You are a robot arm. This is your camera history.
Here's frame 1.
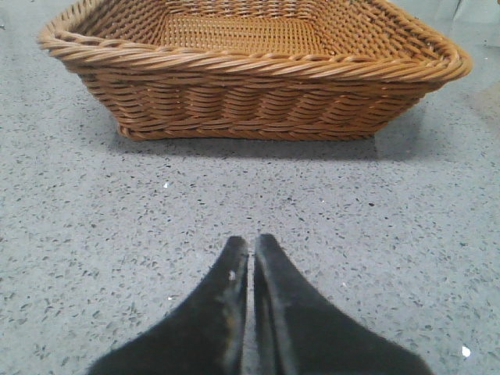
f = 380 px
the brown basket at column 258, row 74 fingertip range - 11.4 centimeters
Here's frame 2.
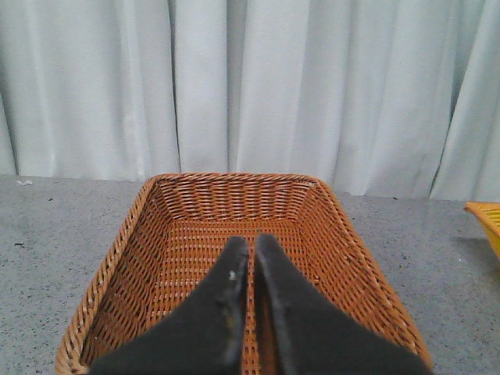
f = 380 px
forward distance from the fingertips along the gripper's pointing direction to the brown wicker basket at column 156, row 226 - 30.9 centimeters
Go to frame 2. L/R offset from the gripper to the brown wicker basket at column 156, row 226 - left: 10.7 centimeters
